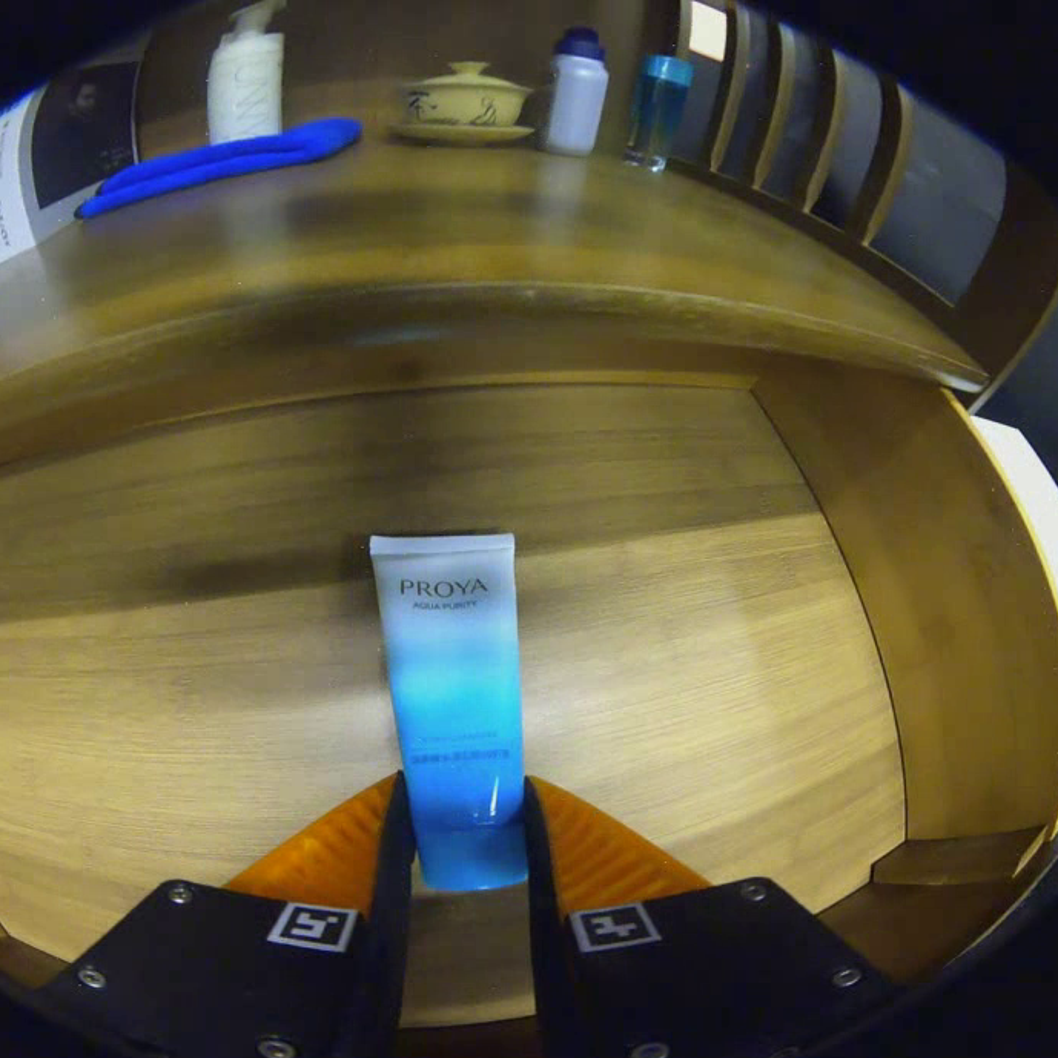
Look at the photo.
Input: right or left: where does the tube have to go to get to the drawer at (82, 690)?
Output: left
Input: Is the measured width of the tube below 1.3 cm?
Output: no
